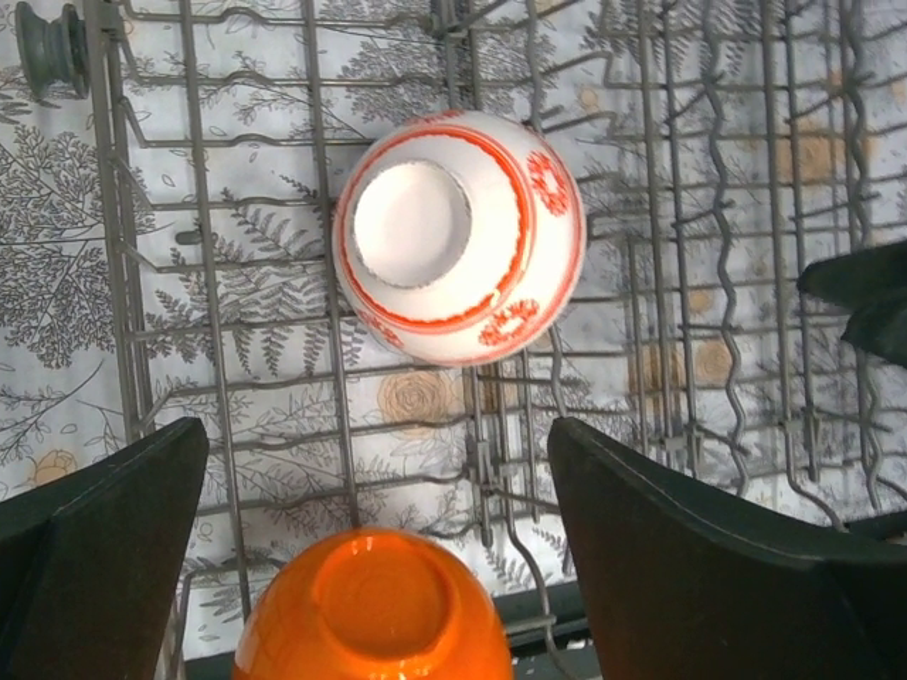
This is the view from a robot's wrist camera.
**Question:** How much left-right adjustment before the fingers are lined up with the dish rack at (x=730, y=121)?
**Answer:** Right 8.1 inches.

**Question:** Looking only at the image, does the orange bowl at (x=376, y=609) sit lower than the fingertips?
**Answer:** Yes.

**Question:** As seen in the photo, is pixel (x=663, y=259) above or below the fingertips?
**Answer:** Above.

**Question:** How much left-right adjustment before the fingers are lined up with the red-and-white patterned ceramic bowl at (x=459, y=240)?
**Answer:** Right 1.1 inches.

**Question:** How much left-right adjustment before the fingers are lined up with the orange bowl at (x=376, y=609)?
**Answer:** Left 0.1 inches.

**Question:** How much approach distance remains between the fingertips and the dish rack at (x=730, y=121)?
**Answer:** Around 9.9 inches.

